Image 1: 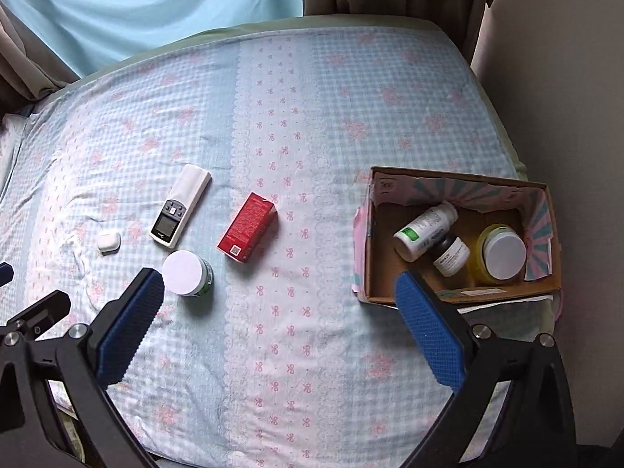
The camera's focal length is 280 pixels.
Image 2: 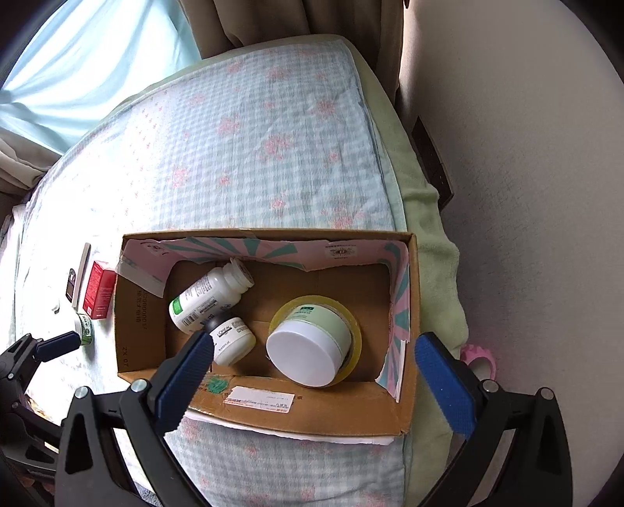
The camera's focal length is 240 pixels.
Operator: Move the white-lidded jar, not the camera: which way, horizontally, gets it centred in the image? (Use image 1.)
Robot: right
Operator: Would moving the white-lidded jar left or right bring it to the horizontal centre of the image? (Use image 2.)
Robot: right
